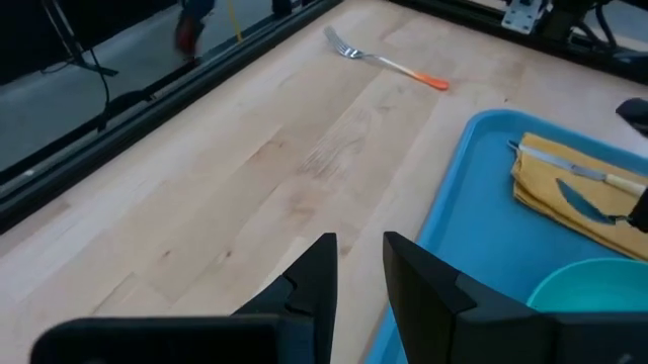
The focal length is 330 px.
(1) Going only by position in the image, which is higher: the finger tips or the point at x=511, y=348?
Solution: The finger tips are higher in the image.
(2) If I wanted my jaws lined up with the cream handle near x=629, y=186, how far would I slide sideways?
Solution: Roughly 323 mm right.
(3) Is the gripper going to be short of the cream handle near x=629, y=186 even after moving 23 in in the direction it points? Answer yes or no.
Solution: no
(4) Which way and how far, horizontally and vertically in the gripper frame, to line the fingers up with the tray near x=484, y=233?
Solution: The gripper should go 144 mm right and 98 mm down.
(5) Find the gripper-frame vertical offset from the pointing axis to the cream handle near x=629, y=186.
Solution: It's 68 mm down.
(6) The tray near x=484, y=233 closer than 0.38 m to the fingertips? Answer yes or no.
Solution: yes
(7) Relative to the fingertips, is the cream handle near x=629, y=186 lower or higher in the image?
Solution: In the image, the cream handle near x=629, y=186 appears higher than the fingertips.
